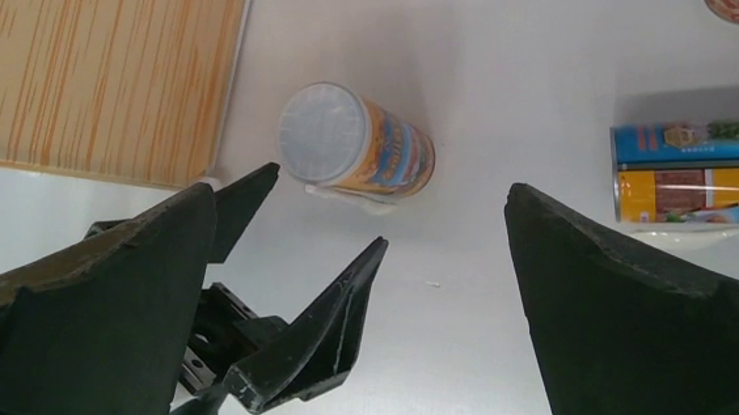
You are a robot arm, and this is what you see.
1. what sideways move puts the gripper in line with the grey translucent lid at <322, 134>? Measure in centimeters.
left 2.4
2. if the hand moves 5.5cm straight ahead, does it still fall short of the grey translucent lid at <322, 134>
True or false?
true
